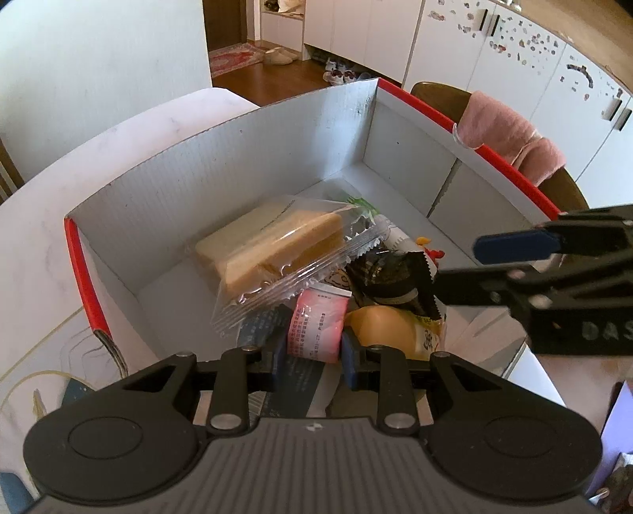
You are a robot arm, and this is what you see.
If you measured from the camera, would the yellow pouch at pixel (390, 336) or the red-edged white box at pixel (253, 142) be closer?
The yellow pouch.

If you measured from the camera, would the pink packet at pixel (316, 330) or the spot at (247, 217) be closer?
The pink packet at pixel (316, 330).

If you measured from the camera, would the spot at (268, 23) or the spot at (497, 99) be closer?
The spot at (497, 99).

If you measured from the camera, would the spot at (372, 313) or the spot at (268, 64) be closer?
The spot at (372, 313).

